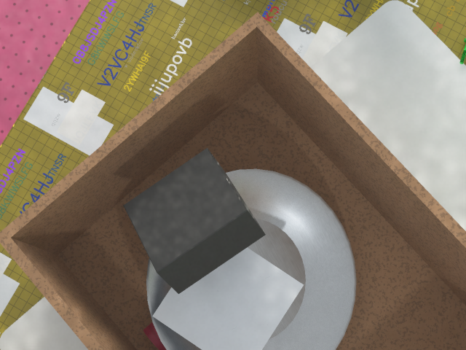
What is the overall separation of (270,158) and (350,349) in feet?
0.700

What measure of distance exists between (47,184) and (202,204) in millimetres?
251

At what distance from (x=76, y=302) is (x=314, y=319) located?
238 mm

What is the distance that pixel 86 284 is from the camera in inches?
34.20

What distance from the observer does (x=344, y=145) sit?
30.95 inches

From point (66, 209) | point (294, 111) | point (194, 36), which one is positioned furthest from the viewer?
point (194, 36)

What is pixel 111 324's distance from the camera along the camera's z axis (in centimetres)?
83.7

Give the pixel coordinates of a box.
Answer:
[192,222]

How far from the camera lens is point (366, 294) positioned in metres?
0.858

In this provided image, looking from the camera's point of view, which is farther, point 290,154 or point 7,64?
point 7,64

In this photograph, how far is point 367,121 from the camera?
2.932 ft

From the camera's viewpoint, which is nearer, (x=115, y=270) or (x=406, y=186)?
(x=406, y=186)

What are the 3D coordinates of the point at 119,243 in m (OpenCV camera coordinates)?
(-0.119, 0.072, 0.875)

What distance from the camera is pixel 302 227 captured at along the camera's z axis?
2.753ft

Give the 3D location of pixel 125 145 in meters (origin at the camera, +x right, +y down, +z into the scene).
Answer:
(-0.095, -0.026, 0.738)

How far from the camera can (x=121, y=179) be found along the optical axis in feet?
2.680

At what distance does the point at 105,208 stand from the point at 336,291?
251 mm

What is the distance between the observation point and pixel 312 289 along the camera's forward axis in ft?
2.755
